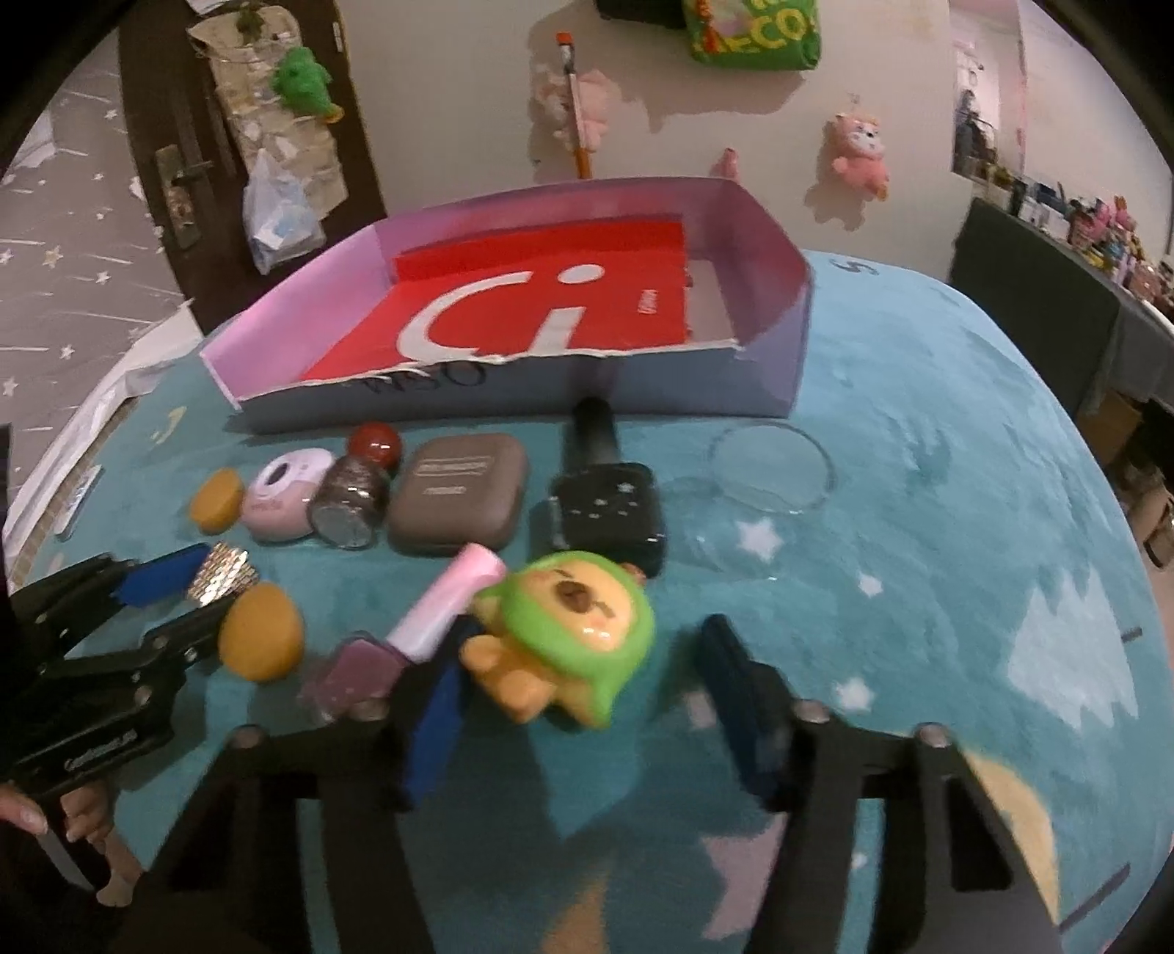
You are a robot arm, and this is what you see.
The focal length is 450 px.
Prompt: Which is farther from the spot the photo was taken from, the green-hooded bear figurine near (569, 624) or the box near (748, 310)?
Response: box

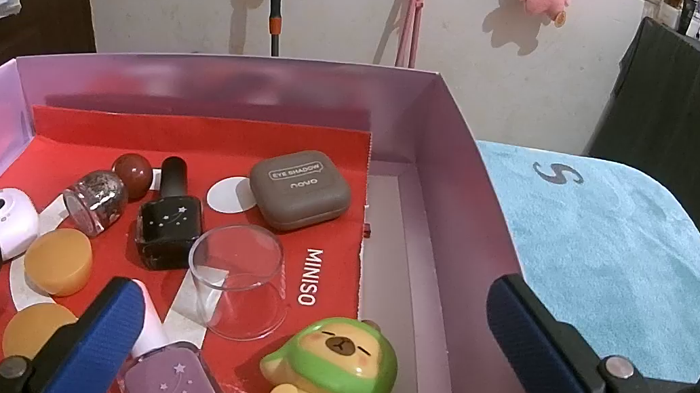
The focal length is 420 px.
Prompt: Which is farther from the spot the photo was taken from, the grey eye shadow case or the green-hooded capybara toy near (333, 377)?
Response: grey eye shadow case

